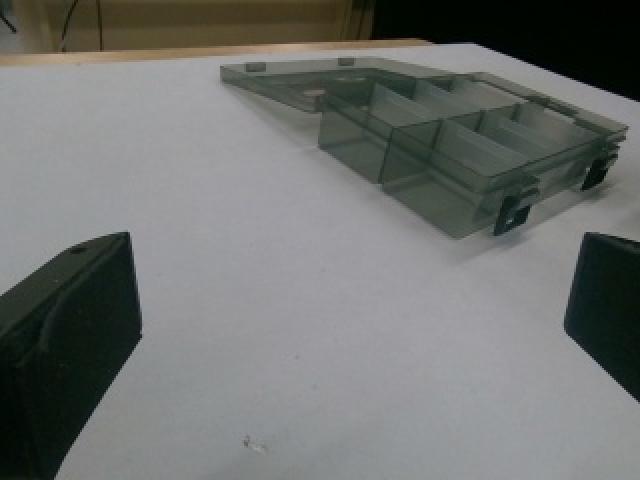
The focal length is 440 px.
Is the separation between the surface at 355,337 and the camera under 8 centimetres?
No.
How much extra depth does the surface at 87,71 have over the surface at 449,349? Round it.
Approx. 18 centimetres.
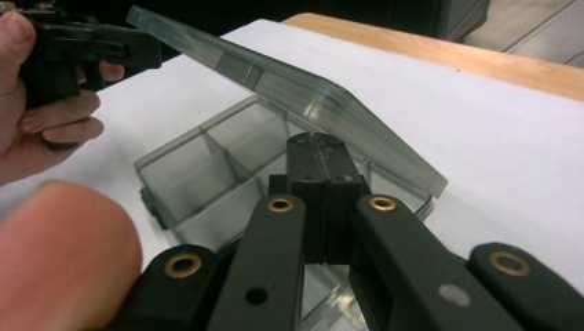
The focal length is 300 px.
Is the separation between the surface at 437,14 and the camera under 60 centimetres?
No.
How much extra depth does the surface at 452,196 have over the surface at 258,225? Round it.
Approx. 16 centimetres.
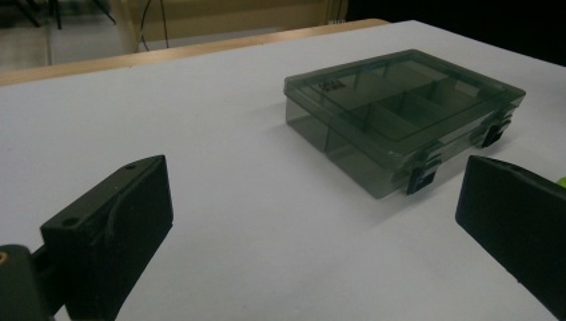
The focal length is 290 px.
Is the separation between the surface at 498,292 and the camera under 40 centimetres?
Yes.
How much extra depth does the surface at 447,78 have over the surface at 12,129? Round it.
Approx. 5 centimetres.
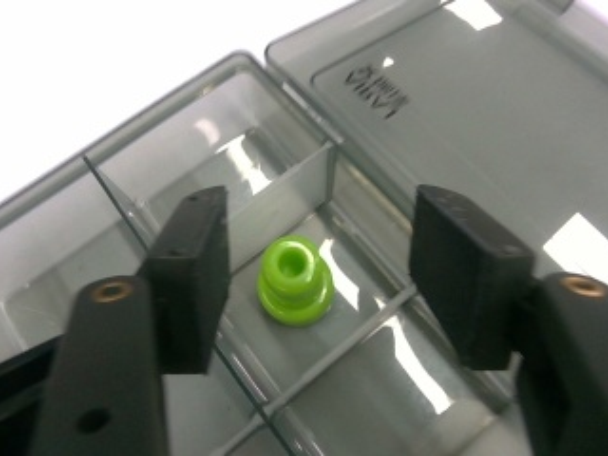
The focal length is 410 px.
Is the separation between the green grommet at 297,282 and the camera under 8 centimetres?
No.
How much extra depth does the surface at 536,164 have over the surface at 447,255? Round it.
Approx. 9 centimetres.
